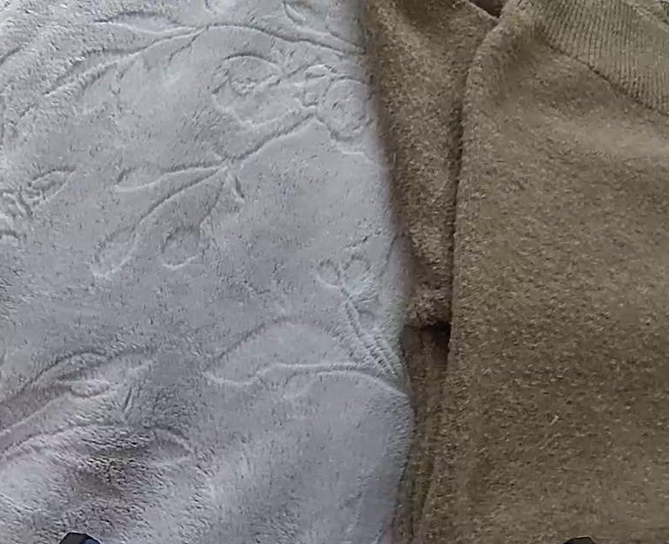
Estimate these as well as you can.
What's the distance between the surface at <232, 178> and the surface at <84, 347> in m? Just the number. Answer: 0.074
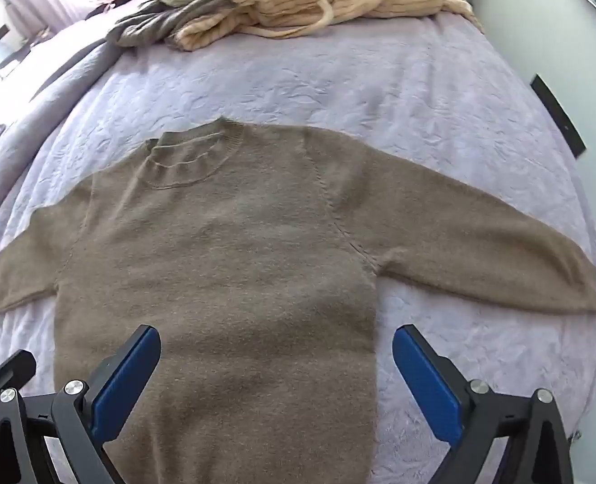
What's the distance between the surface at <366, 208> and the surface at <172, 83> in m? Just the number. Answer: 0.369
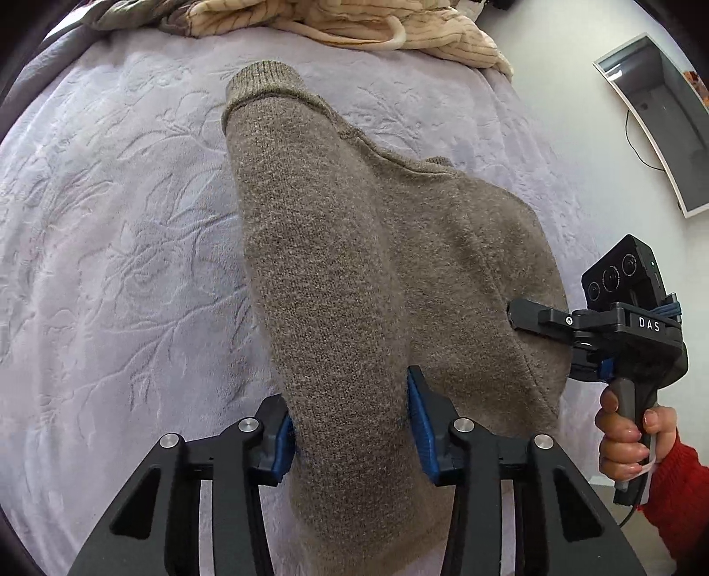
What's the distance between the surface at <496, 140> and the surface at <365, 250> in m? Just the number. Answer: 0.352
